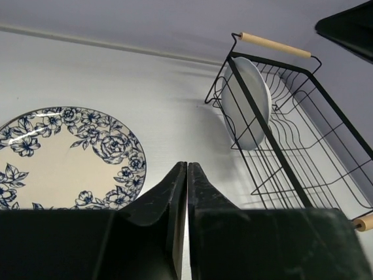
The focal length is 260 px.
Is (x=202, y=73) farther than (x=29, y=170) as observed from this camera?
Yes

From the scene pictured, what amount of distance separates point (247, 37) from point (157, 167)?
359 mm

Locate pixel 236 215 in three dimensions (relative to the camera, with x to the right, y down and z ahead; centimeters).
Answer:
(0.7, 1.0, 3.3)

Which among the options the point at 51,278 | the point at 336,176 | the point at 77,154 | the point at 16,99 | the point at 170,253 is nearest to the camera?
the point at 51,278

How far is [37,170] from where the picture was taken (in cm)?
36.9

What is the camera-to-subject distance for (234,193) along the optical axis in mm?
535

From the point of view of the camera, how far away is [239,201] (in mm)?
527

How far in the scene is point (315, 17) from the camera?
846 mm

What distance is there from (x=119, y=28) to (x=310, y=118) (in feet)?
2.359

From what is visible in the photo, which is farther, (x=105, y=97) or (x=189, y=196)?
(x=105, y=97)

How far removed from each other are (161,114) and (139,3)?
0.958 ft

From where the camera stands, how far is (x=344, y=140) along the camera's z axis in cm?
83.3

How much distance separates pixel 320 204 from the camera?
62.7cm

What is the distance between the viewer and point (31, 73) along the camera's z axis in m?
0.510

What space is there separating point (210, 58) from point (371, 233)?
68.2 centimetres

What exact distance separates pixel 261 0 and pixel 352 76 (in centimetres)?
38.8

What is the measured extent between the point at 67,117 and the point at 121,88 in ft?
0.611

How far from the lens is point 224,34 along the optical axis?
31.17 inches

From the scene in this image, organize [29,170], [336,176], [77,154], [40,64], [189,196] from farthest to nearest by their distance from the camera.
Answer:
[336,176]
[40,64]
[77,154]
[29,170]
[189,196]

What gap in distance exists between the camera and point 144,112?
0.570 meters

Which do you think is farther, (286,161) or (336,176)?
(336,176)

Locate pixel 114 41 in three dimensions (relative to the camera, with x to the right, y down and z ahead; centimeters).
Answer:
(-19.6, -26.5, 69.8)

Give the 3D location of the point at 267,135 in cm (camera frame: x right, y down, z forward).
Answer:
(15.0, -0.8, 46.4)
